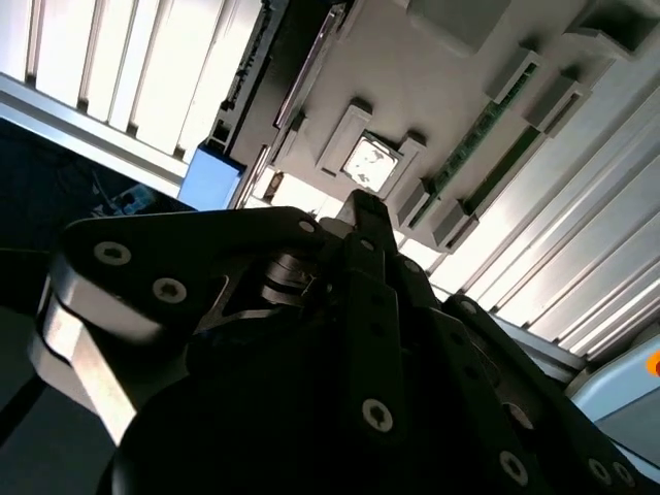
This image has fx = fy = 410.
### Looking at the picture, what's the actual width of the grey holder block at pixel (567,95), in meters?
0.025 m

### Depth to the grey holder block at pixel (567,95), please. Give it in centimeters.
26.3 cm

